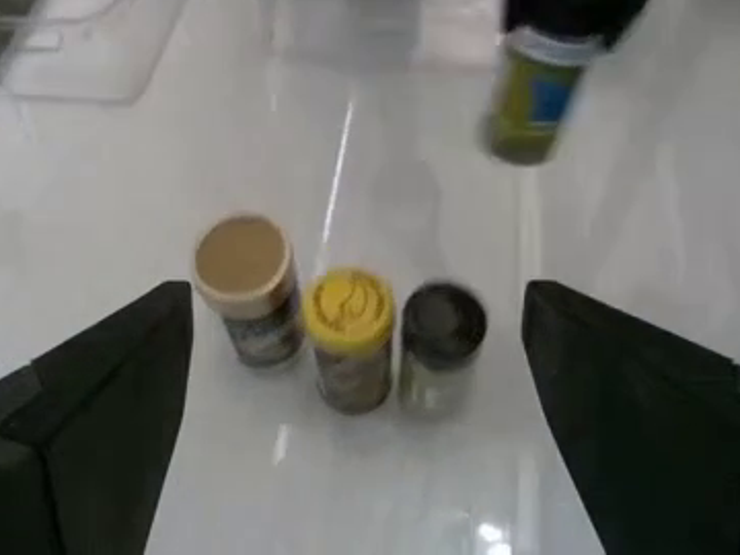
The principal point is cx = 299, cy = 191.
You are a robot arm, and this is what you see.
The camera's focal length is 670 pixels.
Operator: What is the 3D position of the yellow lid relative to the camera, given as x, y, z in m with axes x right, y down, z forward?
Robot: 0.027, 0.058, 0.357
